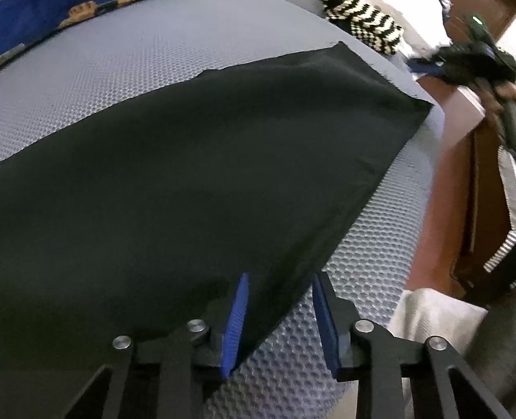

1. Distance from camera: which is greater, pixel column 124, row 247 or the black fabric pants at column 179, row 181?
the black fabric pants at column 179, row 181
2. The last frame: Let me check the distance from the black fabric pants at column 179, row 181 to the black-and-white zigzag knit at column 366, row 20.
735 millimetres
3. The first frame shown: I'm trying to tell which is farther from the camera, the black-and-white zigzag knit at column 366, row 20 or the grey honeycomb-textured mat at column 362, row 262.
the black-and-white zigzag knit
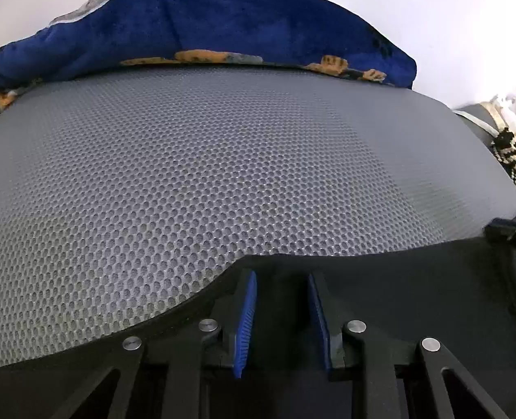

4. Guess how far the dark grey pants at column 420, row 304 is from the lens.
130 millimetres
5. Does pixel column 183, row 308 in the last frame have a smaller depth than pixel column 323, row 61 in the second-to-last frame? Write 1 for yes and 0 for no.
1
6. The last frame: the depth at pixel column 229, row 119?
211 millimetres
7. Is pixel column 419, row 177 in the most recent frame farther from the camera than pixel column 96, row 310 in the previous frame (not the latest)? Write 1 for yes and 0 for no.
1
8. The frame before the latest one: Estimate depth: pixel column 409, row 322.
150 millimetres
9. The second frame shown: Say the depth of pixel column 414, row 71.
378 millimetres
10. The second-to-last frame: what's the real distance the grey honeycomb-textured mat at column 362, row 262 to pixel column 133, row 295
144 millimetres
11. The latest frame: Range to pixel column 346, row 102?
284 millimetres
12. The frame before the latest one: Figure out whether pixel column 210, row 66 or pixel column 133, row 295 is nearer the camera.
pixel column 133, row 295
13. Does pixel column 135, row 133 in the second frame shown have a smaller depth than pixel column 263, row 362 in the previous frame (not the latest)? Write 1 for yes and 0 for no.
0
